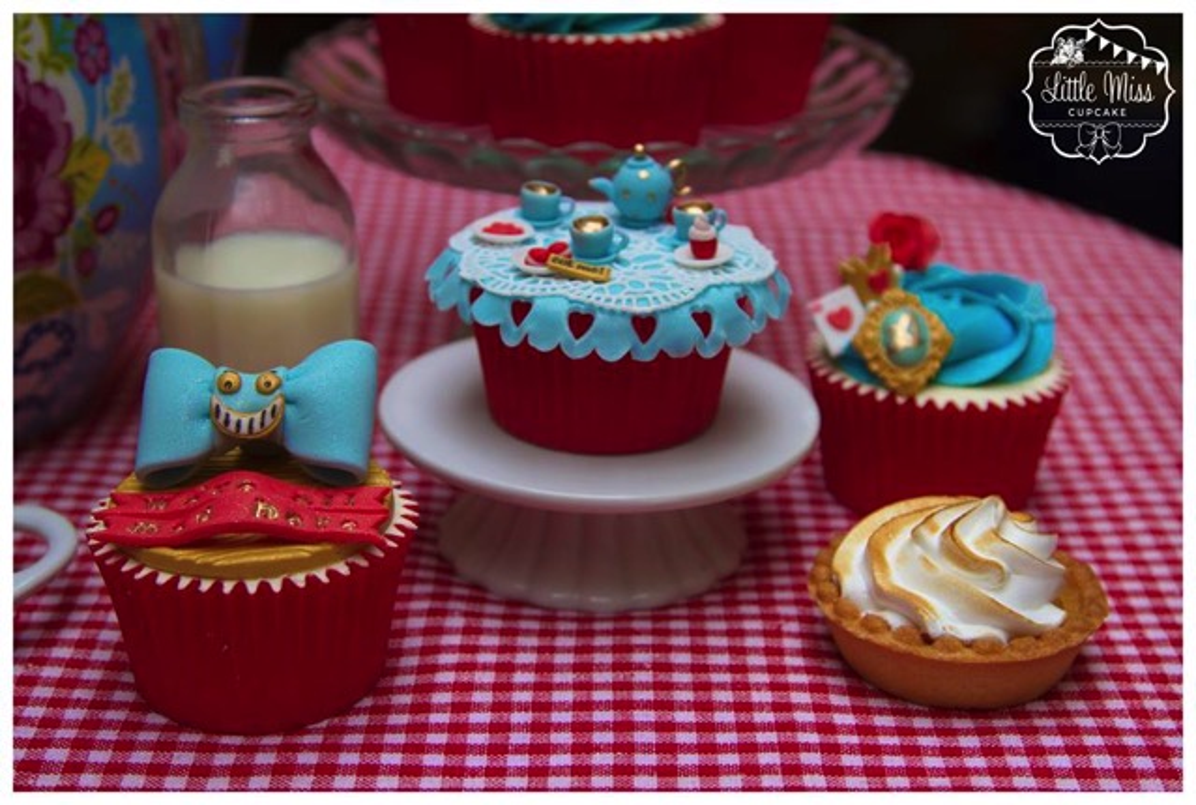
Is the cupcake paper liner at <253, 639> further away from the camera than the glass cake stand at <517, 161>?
No.
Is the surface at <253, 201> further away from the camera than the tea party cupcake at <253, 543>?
Yes.
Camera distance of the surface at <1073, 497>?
67 cm.
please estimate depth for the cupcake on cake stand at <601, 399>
59 cm.
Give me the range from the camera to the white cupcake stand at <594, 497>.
58 cm.
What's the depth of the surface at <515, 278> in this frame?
58 cm.
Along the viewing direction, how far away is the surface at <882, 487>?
66 cm.
